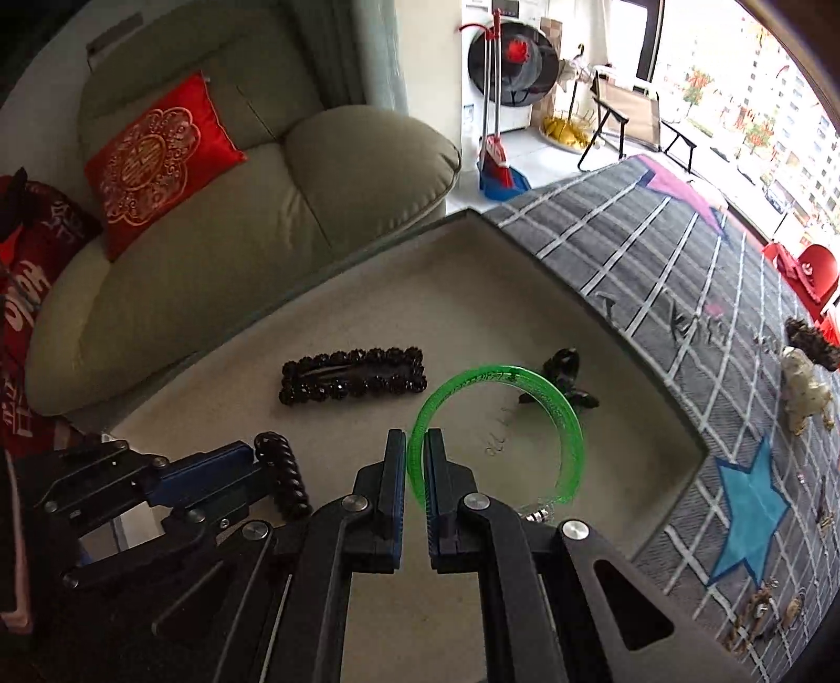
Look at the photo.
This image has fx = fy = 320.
> Relative to the camera, where is the black beaded hair clip? Axes are x right, y down, z forward; units are m.
-0.030, 0.009, 0.167
